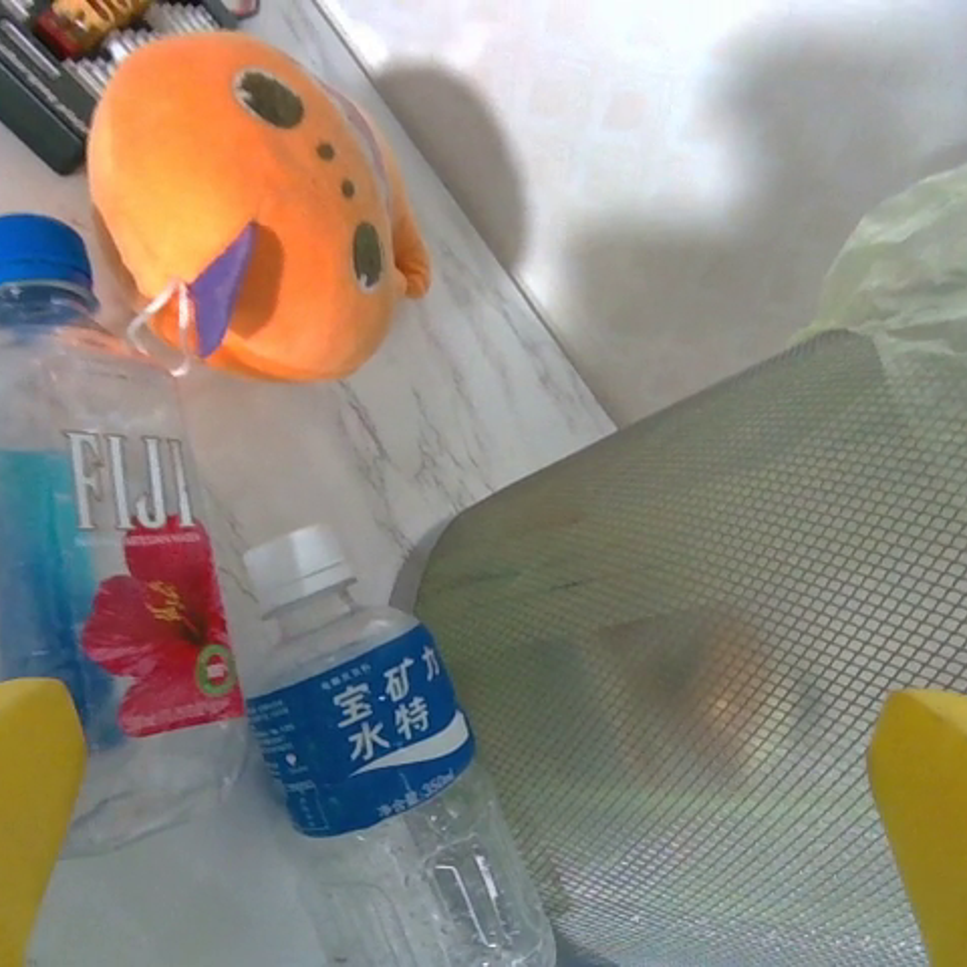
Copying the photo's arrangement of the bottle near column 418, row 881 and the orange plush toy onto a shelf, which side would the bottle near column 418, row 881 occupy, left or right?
Right
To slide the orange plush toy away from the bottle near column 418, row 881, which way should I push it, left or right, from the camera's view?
Left
